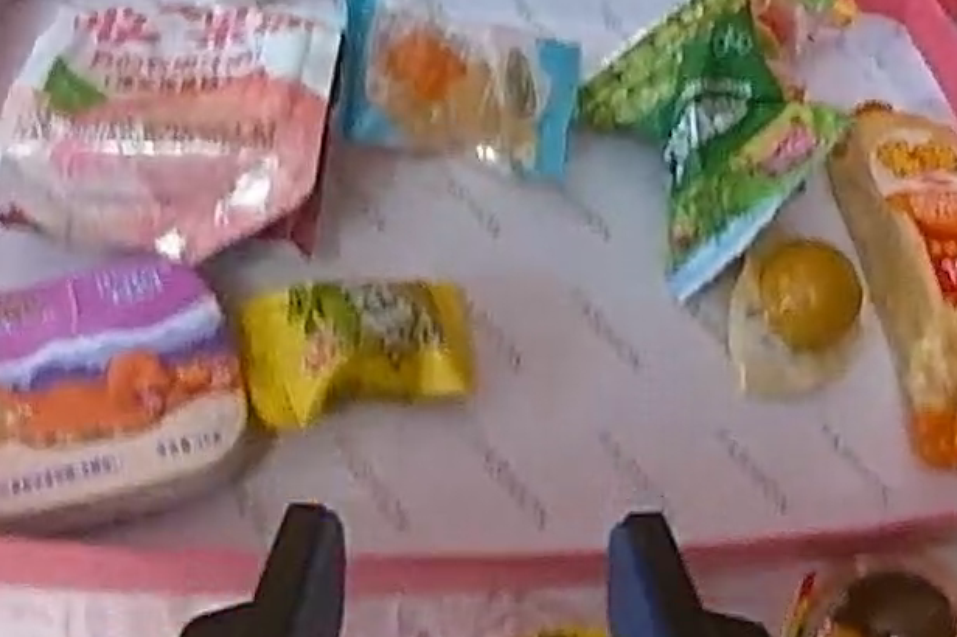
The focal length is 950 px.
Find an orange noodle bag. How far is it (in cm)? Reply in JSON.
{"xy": [951, 272], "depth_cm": 20.5}
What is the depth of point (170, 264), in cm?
17.8
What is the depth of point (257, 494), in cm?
17.0
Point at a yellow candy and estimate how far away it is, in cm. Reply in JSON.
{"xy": [361, 350], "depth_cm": 17.1}
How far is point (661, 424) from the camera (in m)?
0.194
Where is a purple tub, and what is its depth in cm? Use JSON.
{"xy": [89, 389], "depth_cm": 15.8}
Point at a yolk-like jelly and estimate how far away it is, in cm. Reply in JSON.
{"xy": [796, 319], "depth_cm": 20.0}
